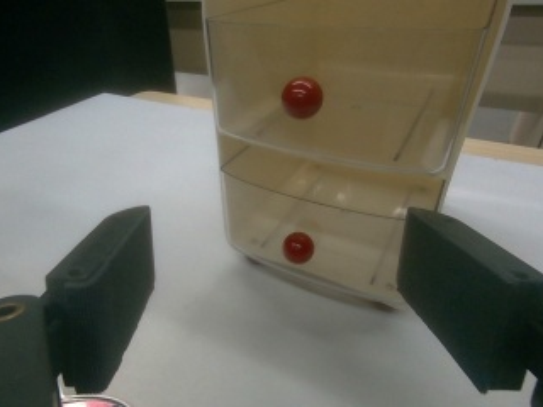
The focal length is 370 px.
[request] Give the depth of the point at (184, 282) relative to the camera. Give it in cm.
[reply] 25.2
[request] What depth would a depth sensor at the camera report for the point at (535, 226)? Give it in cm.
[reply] 30.7
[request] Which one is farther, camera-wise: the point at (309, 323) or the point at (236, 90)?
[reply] point at (309, 323)
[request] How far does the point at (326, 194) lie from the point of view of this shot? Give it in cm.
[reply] 20.1
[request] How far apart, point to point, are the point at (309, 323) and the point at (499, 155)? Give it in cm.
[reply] 34.5
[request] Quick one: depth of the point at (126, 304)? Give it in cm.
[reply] 7.7
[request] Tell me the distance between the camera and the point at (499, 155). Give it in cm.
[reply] 44.2
